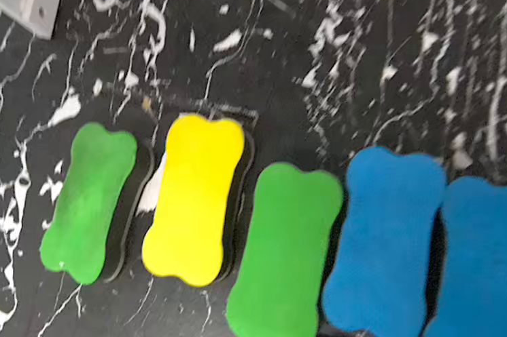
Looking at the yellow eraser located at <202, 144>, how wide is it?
~3.3 cm

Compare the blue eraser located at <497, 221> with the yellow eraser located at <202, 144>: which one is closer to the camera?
The blue eraser

